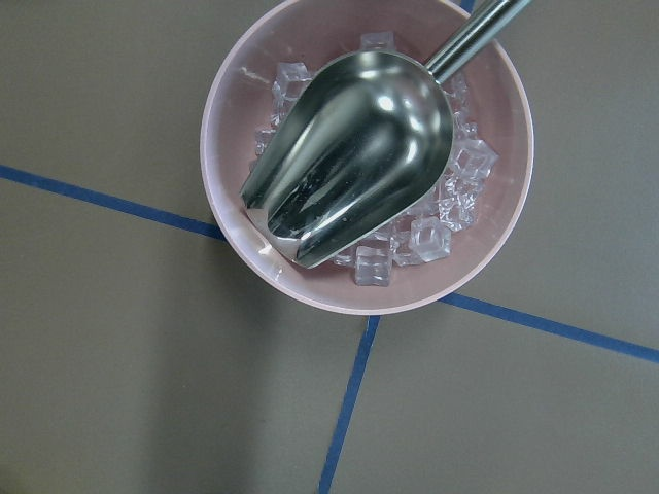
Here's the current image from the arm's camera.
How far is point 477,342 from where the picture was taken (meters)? Estimated at 0.388 meters.
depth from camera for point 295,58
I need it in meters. Somewhere near 0.338 meters.
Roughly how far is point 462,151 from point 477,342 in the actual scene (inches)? ~6.2 inches
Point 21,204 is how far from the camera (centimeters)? Approximately 38.1 centimeters.
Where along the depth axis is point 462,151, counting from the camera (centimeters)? Estimated at 32.8 centimeters.
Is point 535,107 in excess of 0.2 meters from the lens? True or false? true
